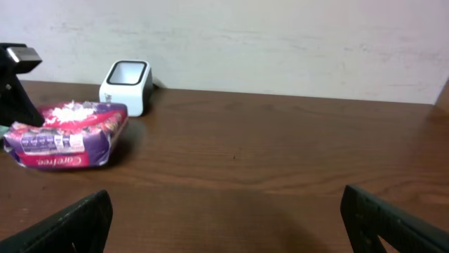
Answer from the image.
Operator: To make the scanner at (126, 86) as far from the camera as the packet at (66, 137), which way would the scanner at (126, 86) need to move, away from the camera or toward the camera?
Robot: Toward the camera.
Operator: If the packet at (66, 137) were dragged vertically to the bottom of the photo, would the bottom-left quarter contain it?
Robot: Yes.
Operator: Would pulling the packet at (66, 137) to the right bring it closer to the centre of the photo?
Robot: Yes.
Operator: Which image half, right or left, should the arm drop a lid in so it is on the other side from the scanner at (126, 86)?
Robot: Right.
